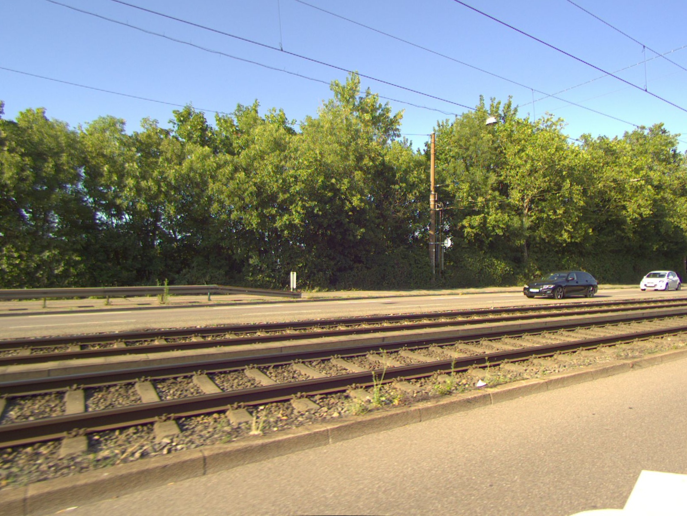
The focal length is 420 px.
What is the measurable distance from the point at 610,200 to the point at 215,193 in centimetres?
4140

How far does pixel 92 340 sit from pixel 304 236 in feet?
62.4

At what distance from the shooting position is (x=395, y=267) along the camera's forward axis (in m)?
30.3

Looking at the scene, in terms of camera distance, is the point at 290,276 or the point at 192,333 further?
the point at 290,276

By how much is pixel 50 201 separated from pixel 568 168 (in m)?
38.6

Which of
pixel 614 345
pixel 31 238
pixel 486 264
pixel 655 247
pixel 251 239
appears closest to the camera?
pixel 614 345

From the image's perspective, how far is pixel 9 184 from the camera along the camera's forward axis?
17.0 metres

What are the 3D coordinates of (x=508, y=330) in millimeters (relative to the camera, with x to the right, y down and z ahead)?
(3448, 1448, 8832)

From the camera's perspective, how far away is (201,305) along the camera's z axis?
1652 cm

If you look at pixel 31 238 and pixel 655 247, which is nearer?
pixel 31 238

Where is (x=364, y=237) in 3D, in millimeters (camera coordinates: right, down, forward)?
(1466, -1403, 29972)

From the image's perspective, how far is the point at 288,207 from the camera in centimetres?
2429

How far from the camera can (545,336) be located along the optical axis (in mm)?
8512

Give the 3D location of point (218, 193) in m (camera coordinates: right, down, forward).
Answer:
(-6.63, -3.28, 22.38)

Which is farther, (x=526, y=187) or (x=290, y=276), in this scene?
(x=526, y=187)

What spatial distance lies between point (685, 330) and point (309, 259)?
63.0ft

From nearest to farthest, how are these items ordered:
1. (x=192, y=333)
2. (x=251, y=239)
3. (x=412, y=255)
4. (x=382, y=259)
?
(x=192, y=333)
(x=251, y=239)
(x=382, y=259)
(x=412, y=255)

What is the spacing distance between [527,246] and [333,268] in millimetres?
21422

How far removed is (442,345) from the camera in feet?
24.7

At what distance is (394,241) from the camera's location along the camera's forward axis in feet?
111

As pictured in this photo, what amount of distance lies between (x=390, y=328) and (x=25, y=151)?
19.2 meters

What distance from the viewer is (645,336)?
28.4 feet

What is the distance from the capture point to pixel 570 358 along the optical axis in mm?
6219
